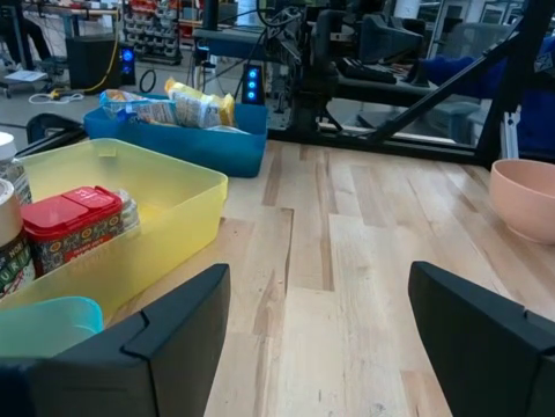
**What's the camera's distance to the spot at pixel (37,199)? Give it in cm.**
41.1 centimeters

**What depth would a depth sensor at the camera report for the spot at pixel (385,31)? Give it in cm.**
49.7 centimeters

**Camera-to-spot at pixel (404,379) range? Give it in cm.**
26.2 centimeters

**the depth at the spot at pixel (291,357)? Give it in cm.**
27.1 centimeters

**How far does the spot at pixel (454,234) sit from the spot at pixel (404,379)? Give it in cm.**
25.6 centimeters

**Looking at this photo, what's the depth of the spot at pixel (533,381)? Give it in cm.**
5.9 centimeters

